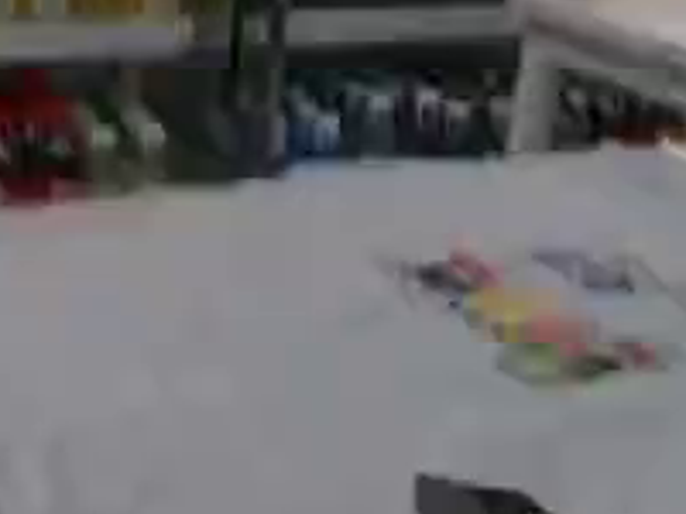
**Looking at this photo, what's the depth of point <495, 1>?**
It's 164.8 cm away.

**Is point <595, 488> or is point <358, 351> the farther one from the camera?**
Point <358, 351> is deeper.

**Report the depth value at point <142, 447>.**
The depth is 43.8 cm.

**Which is the more faraway one, point <440, 388> or point <451, 73>?**
The farther one is point <451, 73>.

